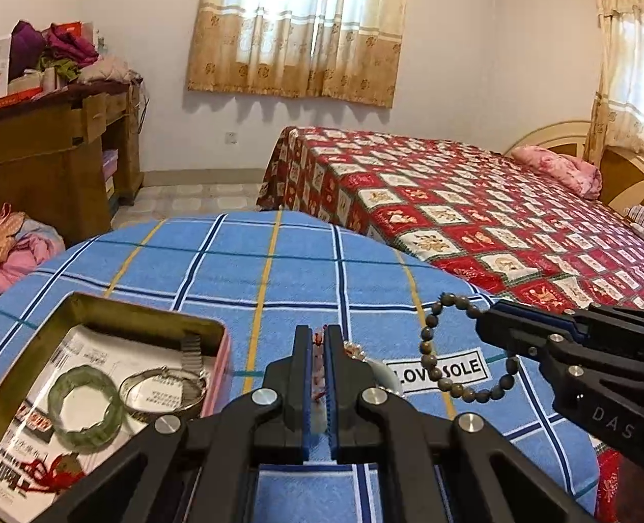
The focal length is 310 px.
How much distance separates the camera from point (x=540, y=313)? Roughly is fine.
136 mm.

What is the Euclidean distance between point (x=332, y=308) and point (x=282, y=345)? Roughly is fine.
66 mm.

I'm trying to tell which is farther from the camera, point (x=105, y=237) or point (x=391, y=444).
Point (x=105, y=237).

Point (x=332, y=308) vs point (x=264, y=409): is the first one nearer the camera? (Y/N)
N.

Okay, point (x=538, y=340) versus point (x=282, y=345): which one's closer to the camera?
Point (x=538, y=340).

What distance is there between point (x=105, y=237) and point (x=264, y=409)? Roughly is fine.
370 mm.

